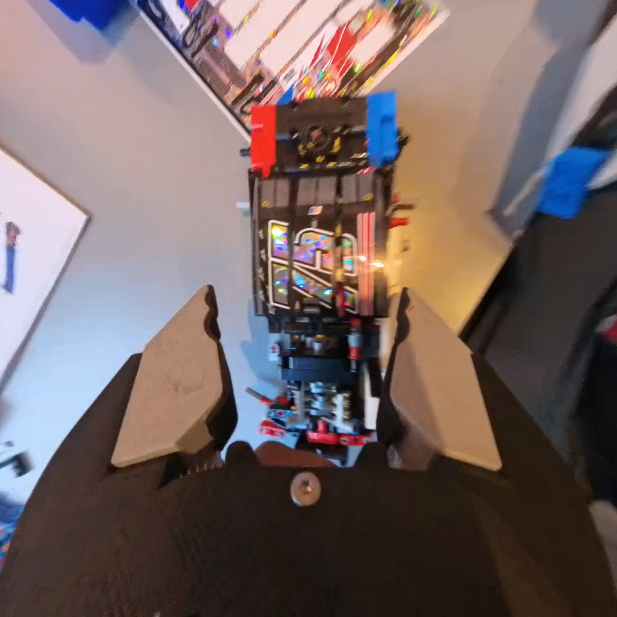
Let me know whether the table located at <133, 300> is farther from the camera than 20 cm. (Y/N) -> Y.
Guess how far the lego car located at <320, 254> is from the lens. Give it in cm. -> 14 cm.
Tell me which of pixel <526, 69> and pixel <51, 223> is more distant from the lens. -> Pixel <51, 223>.
How much larger is the depth of pixel <393, 28> than that of pixel <360, 343> (cm)? -> 3 cm.
Can you tell how far pixel <349, 253> is from the camera (cm)? -> 14 cm.
Say the depth of pixel <451, 133>. Give it in cm. -> 19 cm.
